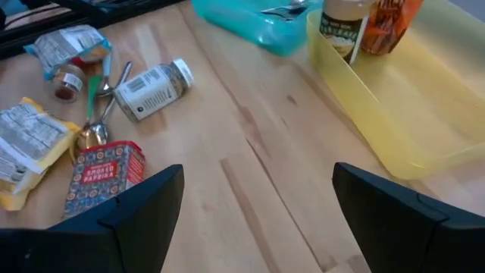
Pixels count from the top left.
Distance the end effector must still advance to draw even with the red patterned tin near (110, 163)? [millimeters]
Roughly 142 millimetres
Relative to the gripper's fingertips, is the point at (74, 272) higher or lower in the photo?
Lower
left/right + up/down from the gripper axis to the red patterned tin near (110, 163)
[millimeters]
Left: 153 millimetres and down: 66 millimetres
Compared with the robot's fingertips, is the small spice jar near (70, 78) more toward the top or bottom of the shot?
Top
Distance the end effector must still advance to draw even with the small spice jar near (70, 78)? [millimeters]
Roughly 281 millimetres
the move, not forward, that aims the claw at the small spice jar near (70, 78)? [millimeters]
Left: 272 millimetres and up: 5 millimetres
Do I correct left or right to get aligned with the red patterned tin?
Left
